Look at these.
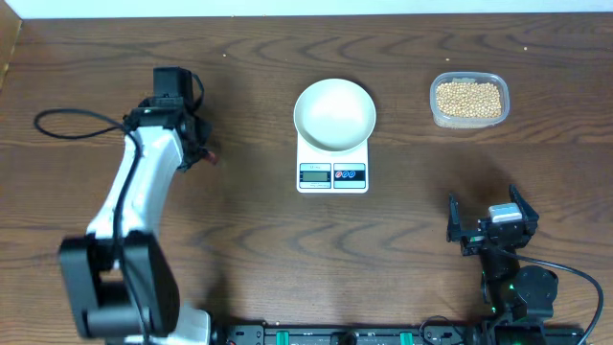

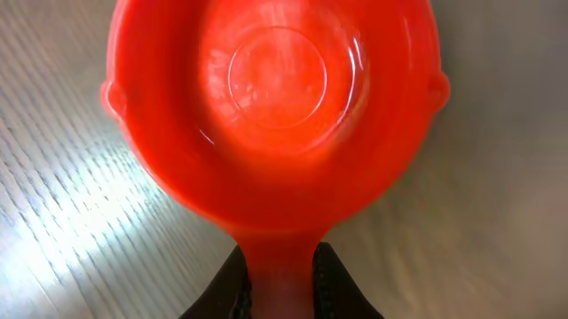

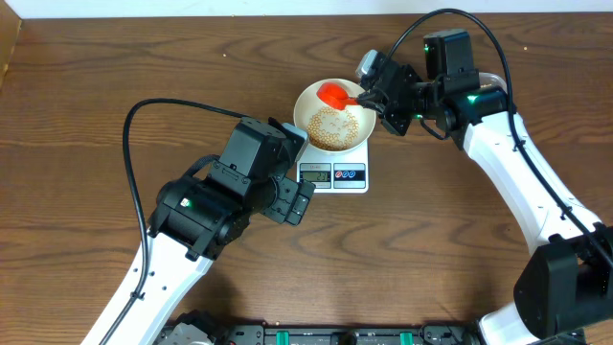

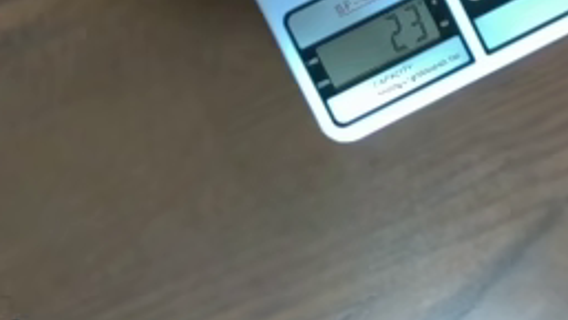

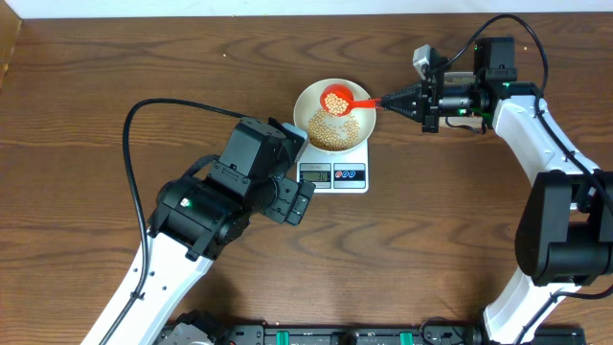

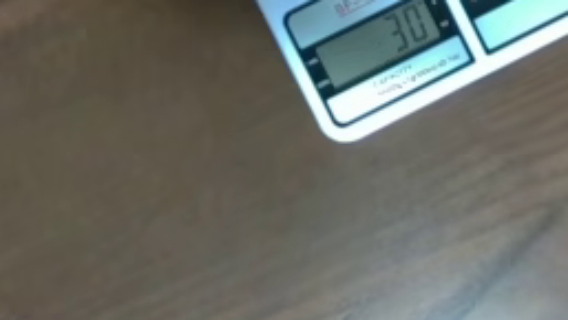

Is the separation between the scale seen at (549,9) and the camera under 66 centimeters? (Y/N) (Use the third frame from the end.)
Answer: Y
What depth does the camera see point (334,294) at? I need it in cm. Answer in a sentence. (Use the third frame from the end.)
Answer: In camera coordinates, point (334,294) has a depth of 32.1 centimeters.
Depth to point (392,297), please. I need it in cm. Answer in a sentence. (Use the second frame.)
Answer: Point (392,297) is at a depth of 21.4 centimeters.
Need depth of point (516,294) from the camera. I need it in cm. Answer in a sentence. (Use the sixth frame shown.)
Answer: The range from the camera to point (516,294) is 31.2 centimeters.
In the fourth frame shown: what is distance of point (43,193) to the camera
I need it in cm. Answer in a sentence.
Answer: The distance from the camera to point (43,193) comes out to 33.8 centimeters.
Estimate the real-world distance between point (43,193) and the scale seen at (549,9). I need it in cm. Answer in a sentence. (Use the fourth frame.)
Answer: A straight line from point (43,193) to the scale seen at (549,9) would be 24.0 centimeters long.
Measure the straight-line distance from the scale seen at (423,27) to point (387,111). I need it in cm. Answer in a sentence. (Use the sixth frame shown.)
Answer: The scale seen at (423,27) and point (387,111) sit about 4.0 centimeters from each other.
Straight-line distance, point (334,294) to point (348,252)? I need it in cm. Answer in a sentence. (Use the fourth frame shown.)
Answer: The segment joining point (334,294) and point (348,252) has a length of 1.9 centimeters.
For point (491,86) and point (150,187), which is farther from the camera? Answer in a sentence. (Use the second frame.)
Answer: Comparing how far point (491,86) and point (150,187) are from the camera, the farther is point (491,86).
